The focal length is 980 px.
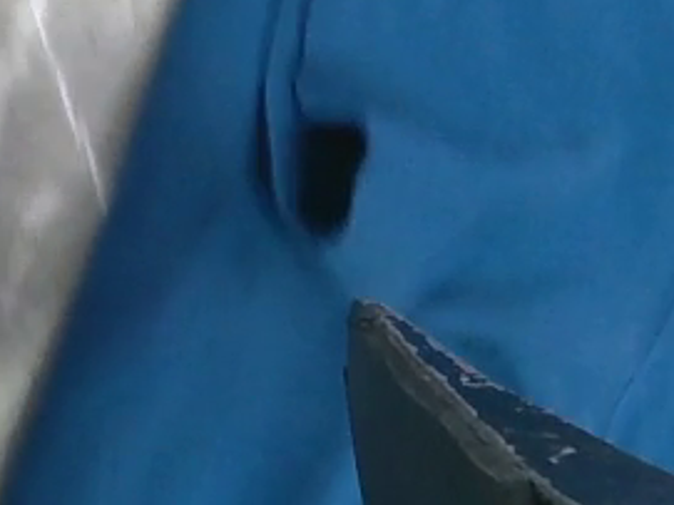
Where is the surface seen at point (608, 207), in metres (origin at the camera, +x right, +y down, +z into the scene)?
(0.071, -0.012, 0.275)

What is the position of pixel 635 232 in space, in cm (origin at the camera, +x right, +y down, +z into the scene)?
(8.0, -0.6, 28.2)

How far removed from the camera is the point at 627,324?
28.1cm

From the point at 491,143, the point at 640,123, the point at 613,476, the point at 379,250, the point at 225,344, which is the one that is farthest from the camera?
the point at 640,123

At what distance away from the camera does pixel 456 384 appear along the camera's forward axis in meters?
0.11

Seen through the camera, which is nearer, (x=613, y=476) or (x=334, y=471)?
(x=613, y=476)

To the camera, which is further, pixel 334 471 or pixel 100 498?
pixel 334 471

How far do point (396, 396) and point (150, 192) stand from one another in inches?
2.75

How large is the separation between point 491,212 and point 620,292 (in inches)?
2.34

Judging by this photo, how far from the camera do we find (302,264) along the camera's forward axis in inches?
7.70

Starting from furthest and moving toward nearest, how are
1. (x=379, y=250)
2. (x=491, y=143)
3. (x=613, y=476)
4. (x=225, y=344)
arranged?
(x=491, y=143), (x=379, y=250), (x=225, y=344), (x=613, y=476)

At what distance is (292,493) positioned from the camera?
208mm

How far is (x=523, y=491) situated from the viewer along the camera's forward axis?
8.3 centimetres

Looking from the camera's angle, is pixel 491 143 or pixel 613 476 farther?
pixel 491 143

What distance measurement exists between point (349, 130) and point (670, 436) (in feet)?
0.52

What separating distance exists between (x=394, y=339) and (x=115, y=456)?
0.217 feet

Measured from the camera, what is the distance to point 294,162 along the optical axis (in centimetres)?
18.6

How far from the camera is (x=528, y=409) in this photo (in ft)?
0.35

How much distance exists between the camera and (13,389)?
159 millimetres

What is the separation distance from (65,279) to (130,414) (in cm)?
2.7

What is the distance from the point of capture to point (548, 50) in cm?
25.1

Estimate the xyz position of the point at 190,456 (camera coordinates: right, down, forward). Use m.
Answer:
(-0.028, 0.038, 0.183)

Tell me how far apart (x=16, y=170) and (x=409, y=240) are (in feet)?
0.30
